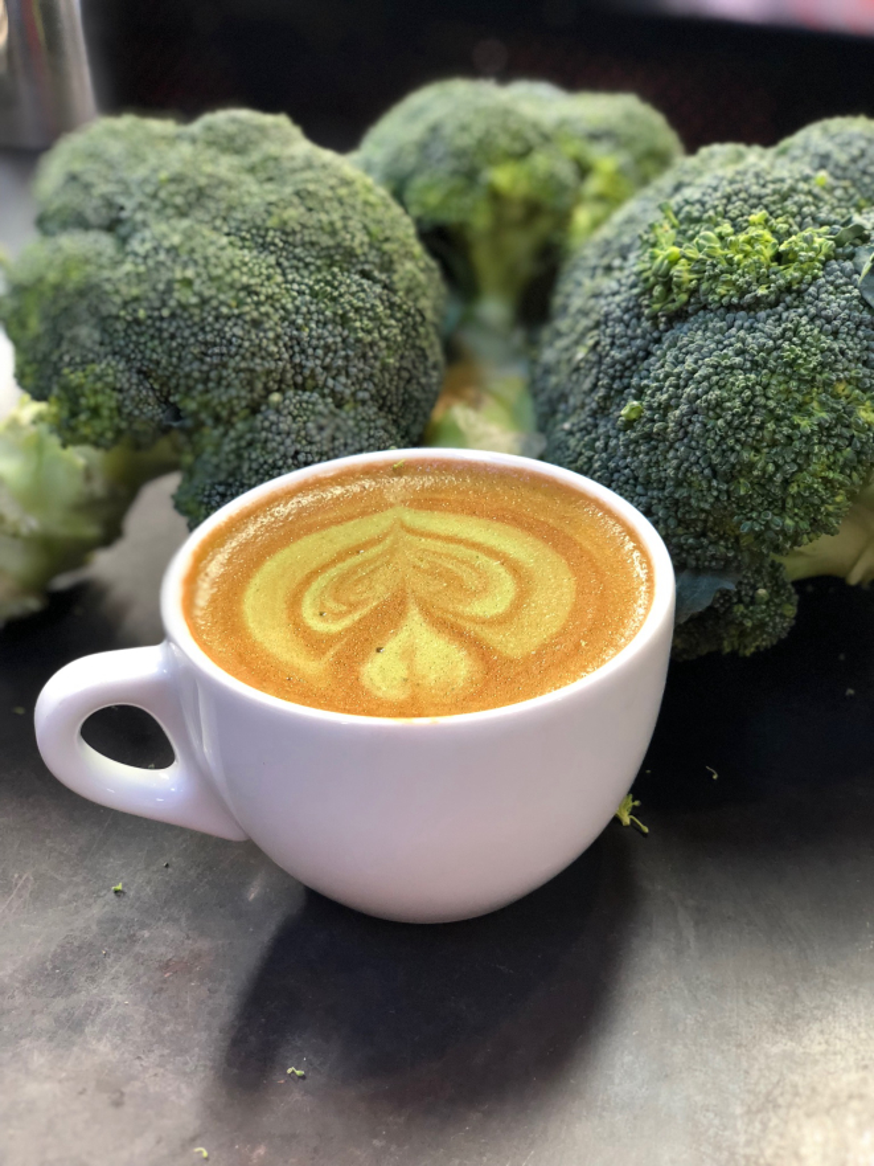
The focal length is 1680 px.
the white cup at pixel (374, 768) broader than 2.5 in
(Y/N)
Y
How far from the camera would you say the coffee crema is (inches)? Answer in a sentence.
It's 13.1 in away.
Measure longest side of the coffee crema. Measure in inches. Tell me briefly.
Around 3.6 in, longest side.
